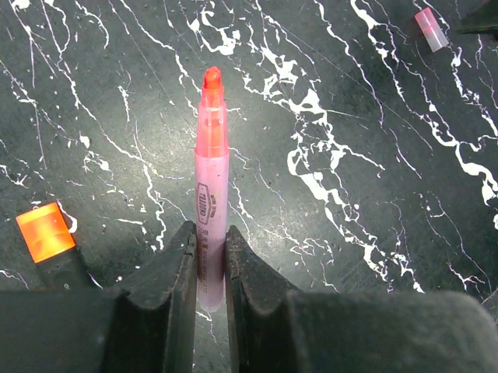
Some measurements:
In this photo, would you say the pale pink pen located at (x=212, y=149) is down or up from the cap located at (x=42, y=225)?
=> Up
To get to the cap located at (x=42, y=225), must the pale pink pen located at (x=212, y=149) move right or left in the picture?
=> Left
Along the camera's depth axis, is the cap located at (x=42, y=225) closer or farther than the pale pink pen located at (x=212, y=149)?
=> Farther
